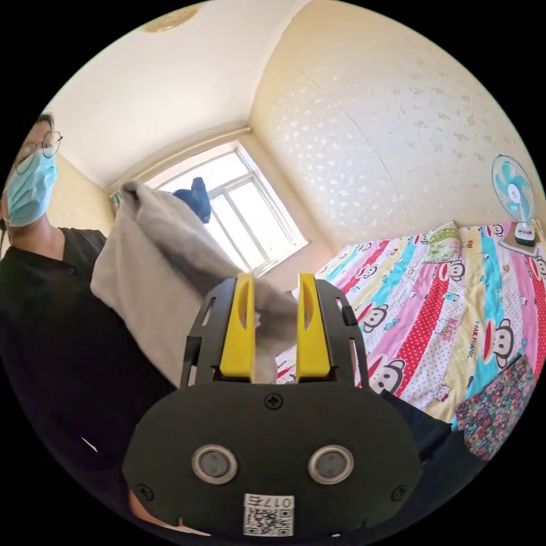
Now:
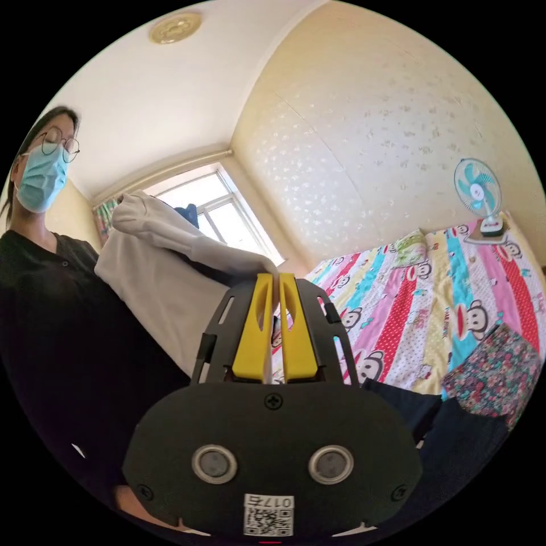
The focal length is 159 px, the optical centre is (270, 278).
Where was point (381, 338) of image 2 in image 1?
[405, 344]
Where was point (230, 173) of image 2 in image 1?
[249, 151]
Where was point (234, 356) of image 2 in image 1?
on the gripper
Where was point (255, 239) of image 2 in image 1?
[277, 219]
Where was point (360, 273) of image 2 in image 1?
[389, 264]
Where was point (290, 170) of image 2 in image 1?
[314, 148]
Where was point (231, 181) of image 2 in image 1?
[250, 159]
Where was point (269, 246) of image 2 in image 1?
[292, 227]
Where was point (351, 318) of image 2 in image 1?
[376, 316]
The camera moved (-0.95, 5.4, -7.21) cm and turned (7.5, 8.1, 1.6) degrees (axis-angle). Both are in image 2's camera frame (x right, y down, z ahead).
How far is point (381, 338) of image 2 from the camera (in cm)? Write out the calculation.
Match in image 1: (405, 344)
Lens distortion: too large to triangulate
Depth: about 58.0 cm
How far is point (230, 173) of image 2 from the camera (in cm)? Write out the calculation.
Match in image 1: (249, 151)
Lens distortion: too large to triangulate
Depth: about 231.9 cm
